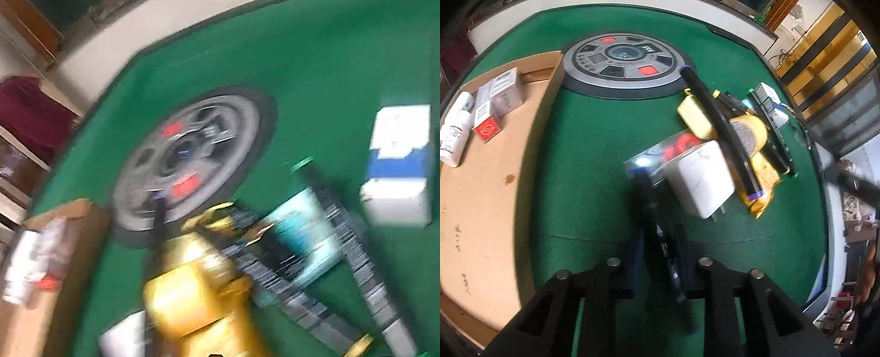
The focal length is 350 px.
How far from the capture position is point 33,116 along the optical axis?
1.08m

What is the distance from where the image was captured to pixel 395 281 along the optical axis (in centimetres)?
16.7

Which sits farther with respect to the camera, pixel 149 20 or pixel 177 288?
pixel 149 20

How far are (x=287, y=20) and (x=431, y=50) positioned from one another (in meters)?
0.26

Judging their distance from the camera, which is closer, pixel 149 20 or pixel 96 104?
pixel 96 104

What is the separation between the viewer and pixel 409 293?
15.9 cm

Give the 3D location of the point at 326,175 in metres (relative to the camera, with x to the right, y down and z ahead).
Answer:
(0.077, -0.003, 0.247)

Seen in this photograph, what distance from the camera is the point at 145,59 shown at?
763 millimetres

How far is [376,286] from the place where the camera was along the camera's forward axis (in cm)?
15.8

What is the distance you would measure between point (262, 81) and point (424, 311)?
1.023ft

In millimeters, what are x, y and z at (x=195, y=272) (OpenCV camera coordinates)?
(-15, 53, 191)

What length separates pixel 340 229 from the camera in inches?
7.32

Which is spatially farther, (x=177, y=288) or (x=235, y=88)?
(x=235, y=88)

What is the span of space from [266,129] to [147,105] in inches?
11.26

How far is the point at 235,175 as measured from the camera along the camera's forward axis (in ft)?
0.98

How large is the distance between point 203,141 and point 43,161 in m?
1.04

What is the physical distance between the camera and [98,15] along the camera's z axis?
1.49 m

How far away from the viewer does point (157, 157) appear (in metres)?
0.40

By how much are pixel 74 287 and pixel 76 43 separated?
1.72 m

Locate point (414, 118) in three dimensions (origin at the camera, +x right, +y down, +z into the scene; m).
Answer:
(0.120, -0.045, 0.196)

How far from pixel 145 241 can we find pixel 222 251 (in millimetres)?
124

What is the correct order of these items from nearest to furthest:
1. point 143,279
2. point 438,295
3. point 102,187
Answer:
point 438,295 → point 143,279 → point 102,187

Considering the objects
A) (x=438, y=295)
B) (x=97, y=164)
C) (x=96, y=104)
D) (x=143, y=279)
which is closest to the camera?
(x=438, y=295)
